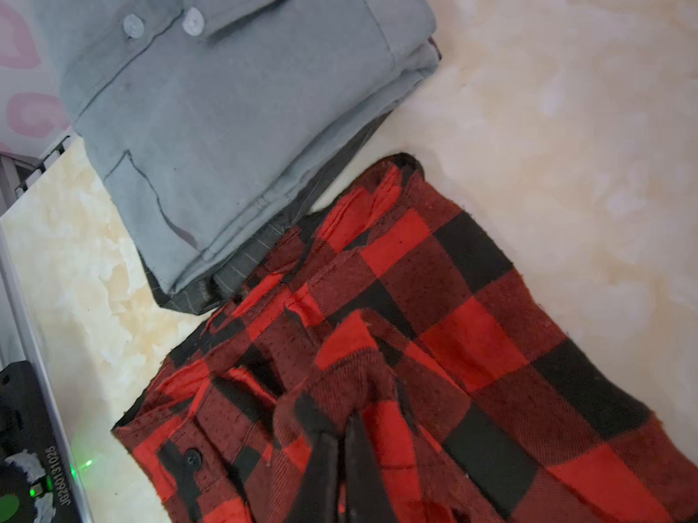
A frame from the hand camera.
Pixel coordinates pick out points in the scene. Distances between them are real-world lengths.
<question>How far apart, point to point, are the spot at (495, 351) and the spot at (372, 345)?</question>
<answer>8.3 cm</answer>
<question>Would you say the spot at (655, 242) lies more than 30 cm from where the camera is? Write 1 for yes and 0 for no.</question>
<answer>0</answer>
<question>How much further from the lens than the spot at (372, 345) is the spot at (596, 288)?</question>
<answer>By about 5.5 cm.</answer>
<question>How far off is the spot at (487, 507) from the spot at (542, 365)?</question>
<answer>They're about 6.5 cm apart.</answer>
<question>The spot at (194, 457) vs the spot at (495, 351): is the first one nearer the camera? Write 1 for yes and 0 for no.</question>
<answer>0</answer>
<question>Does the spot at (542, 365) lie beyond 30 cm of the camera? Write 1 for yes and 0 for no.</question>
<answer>0</answer>
